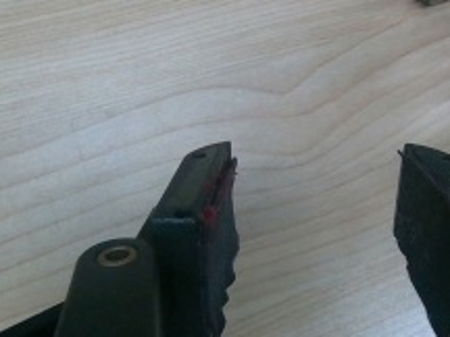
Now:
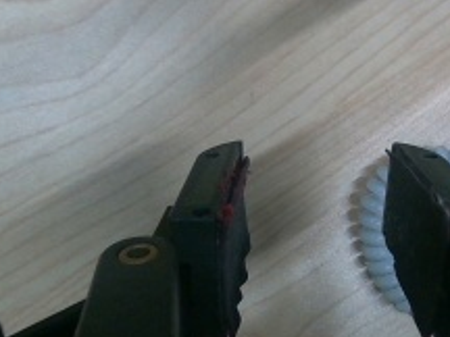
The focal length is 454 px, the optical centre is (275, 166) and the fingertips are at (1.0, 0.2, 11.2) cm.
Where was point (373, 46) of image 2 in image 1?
out of view
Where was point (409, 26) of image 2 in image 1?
out of view
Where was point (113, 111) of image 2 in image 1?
[316, 186]
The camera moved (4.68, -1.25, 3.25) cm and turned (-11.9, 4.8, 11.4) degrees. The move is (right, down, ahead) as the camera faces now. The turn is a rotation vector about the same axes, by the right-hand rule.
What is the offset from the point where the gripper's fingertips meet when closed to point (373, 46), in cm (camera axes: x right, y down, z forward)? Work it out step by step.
In image 1: out of view, so can't triangulate
Depth by eye: about 14.3 cm
Right of the camera = (x - centre x) * depth / focal length = (373 - 275) * 14.3 / 454 = 3.1 cm
Down from the camera = (y - centre y) * depth / focal length = (46 - 166) * 14.3 / 454 = -3.8 cm
Offset = (right, down, depth) - fingertips = (3.1, -3.8, 14.3) - (1.0, 0.2, 11.2) = (2.1, -4.0, 3.1) cm
Between the fingers? no
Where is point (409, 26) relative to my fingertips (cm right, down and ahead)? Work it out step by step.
In image 1: out of view, so can't triangulate
Depth by eye: about 14.5 cm
Right of the camera = (x - centre x) * depth / focal length = (409 - 275) * 14.5 / 454 = 4.3 cm
Down from the camera = (y - centre y) * depth / focal length = (26 - 166) * 14.5 / 454 = -4.5 cm
Offset = (right, down, depth) - fingertips = (4.3, -4.5, 14.5) - (1.0, 0.2, 11.2) = (3.3, -4.7, 3.3) cm
Between the fingers? no
